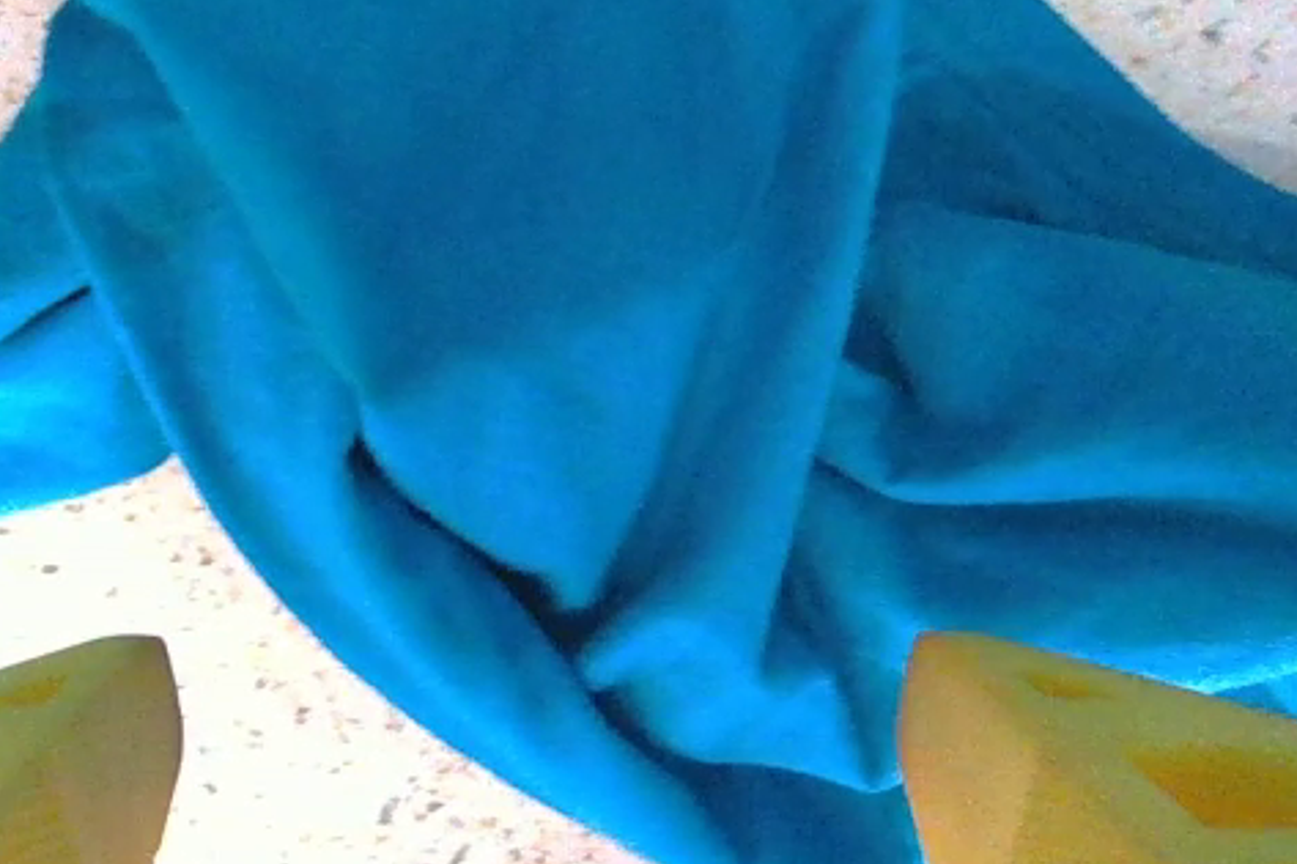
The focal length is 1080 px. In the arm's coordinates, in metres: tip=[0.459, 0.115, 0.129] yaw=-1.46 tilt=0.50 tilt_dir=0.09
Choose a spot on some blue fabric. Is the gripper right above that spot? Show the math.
Blue fabric: at (936, 374)
Going straight down, the gripper lands at: (529, 542)
Error right in the image: about 0.064 m
Error up in the image: about 0.024 m
Image right, in the arm's axes = (cos(yaw), sin(yaw)) = (cos(-1.46), sin(-1.46)) = (0.111, -0.994)
Image up, in the arm's axes = (-sin(yaw), cos(yaw)) = (0.994, 0.111)
Move = error right * image right + error up * image up = 0.064 * (0.111, -0.994) + 0.024 * (0.994, 0.111) = (0.031, -0.061) m
Goal = tip + move = (0.459, 0.115) + (0.031, -0.061) = (0.490, 0.054) m
Distance to move = sqrt(0.031^2 + (-0.061)^2) = 0.068 m
Lined up (within 0.02 m)? 0.068 >= 0.02, so no
